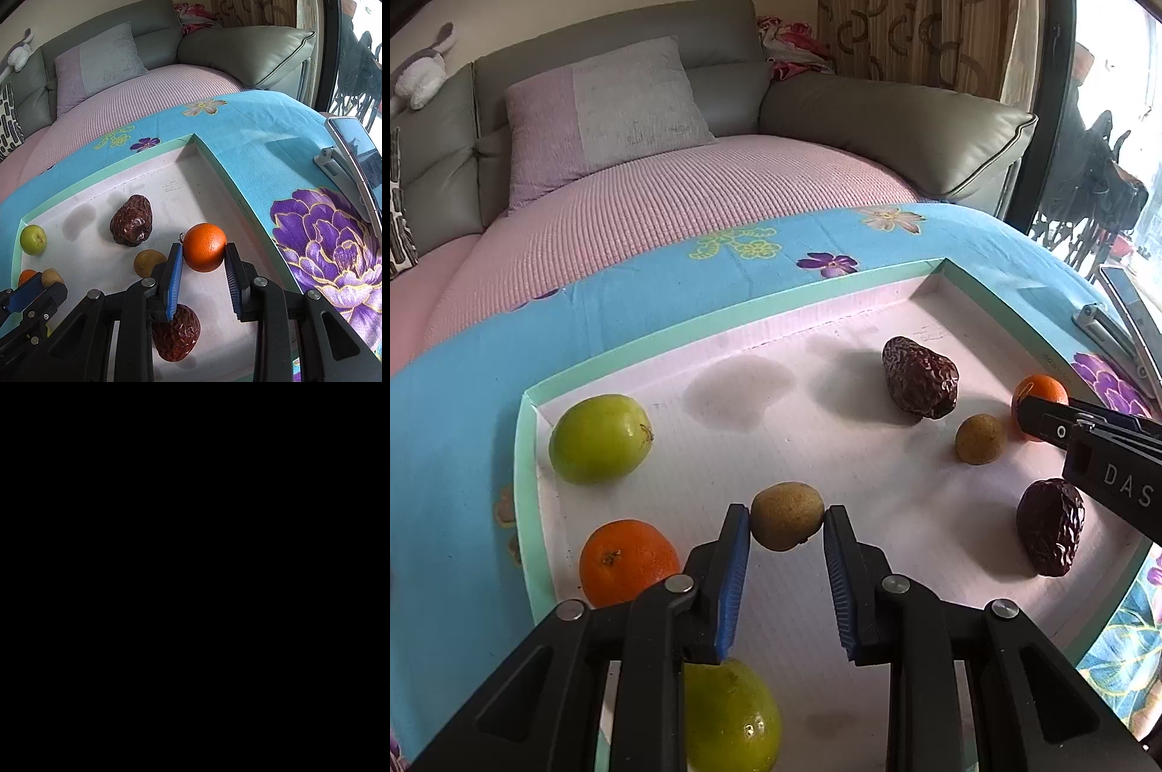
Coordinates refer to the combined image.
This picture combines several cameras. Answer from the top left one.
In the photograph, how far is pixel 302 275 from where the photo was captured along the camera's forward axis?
0.113 m

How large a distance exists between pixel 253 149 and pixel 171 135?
0.127 m

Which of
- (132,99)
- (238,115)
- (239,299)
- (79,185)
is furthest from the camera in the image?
(132,99)

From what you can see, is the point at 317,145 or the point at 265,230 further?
the point at 317,145

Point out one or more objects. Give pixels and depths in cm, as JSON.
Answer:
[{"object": "round orange tangerine", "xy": [204, 251], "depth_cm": 11.2}]

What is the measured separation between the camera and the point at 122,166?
0.204m

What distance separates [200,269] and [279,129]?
0.743 feet

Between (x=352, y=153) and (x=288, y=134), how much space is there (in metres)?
0.108

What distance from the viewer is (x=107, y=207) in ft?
0.651

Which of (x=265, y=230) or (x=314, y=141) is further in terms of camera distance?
(x=314, y=141)

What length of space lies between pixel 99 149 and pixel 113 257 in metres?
0.209

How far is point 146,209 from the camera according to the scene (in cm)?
16.0

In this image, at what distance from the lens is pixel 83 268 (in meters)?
0.153

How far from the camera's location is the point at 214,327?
10.5 cm

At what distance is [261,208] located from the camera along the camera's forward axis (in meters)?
0.160

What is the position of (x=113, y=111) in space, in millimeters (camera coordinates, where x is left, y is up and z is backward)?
(195, 202, -391)

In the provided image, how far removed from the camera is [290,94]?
0.441 meters

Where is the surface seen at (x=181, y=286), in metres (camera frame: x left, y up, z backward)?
(0.008, -0.076, -0.130)
